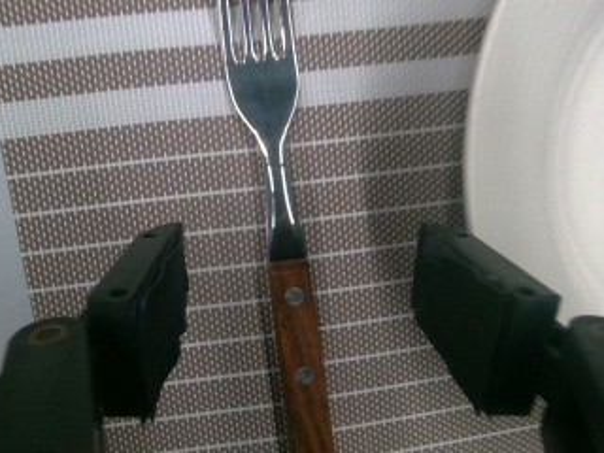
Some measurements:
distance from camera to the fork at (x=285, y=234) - 5.5 inches.
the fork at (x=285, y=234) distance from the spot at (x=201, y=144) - 1.6 inches.
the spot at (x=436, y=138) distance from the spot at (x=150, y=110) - 3.8 inches.
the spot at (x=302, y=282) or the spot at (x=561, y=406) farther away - The spot at (x=302, y=282).
